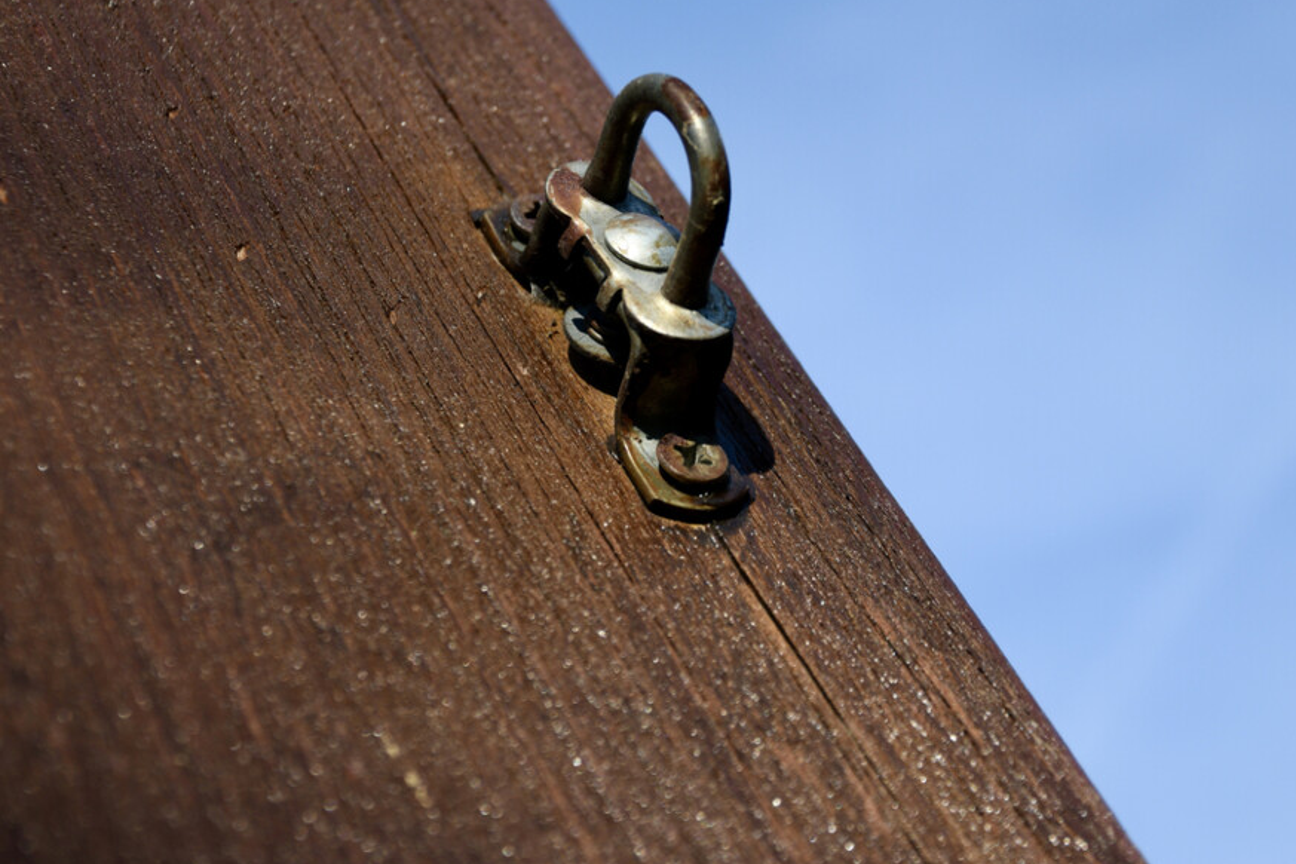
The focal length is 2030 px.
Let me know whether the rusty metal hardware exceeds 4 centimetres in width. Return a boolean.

False

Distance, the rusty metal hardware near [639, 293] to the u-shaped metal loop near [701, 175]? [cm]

2.0 centimetres

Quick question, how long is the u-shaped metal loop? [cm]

3.1 centimetres

